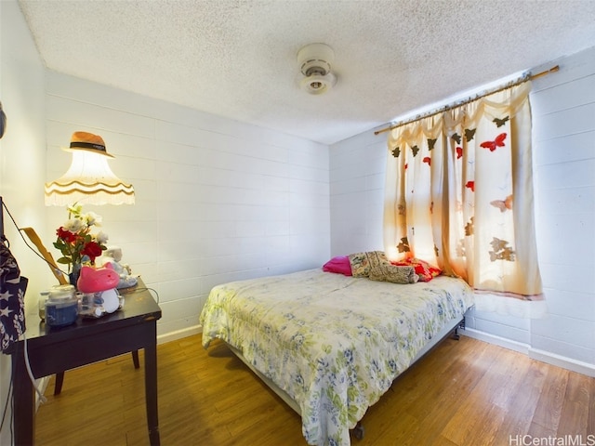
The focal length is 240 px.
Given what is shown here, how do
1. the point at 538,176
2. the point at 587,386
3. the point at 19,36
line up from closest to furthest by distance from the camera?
the point at 19,36 → the point at 587,386 → the point at 538,176

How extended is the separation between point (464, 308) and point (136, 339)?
2381 mm

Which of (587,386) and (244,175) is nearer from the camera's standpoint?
(587,386)

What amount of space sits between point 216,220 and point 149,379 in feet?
5.56

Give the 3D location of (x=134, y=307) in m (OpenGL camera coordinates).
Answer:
(-0.79, -0.41, -1.17)

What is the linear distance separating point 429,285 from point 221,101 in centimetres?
256

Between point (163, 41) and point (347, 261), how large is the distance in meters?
2.44

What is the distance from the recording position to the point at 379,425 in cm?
135

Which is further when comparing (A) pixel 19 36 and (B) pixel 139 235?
(B) pixel 139 235

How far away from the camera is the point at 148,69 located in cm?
188

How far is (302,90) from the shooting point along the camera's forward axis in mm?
2176

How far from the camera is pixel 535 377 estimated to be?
1.71 meters

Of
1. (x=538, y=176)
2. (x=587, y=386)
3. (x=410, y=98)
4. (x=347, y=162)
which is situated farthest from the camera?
(x=347, y=162)

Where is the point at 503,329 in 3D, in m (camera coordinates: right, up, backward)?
(1.81, -0.94, -2.13)

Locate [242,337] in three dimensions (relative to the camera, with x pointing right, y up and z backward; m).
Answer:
(-0.39, -0.80, -1.69)

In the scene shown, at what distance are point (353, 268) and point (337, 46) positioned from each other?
6.32 feet

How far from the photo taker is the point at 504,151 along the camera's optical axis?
78.9 inches

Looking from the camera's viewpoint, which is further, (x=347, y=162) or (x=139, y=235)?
(x=347, y=162)

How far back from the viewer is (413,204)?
261 cm

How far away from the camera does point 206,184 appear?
8.47 feet

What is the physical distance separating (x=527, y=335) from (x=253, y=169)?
9.97 feet

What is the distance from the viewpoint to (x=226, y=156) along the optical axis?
2713 millimetres

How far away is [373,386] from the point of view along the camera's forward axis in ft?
3.98
